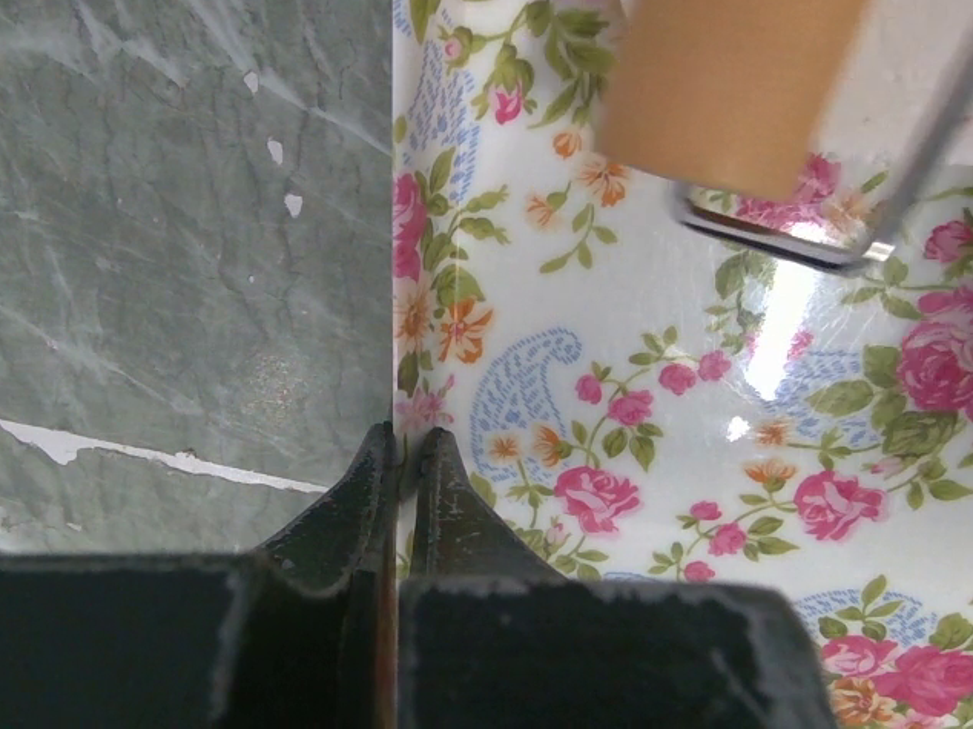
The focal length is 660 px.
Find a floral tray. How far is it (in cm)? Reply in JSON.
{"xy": [731, 415], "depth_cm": 14.3}
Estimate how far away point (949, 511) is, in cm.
14.7
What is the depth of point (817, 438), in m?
0.143
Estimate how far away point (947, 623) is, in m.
0.160
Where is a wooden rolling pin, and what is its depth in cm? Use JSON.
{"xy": [734, 57], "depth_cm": 8.3}
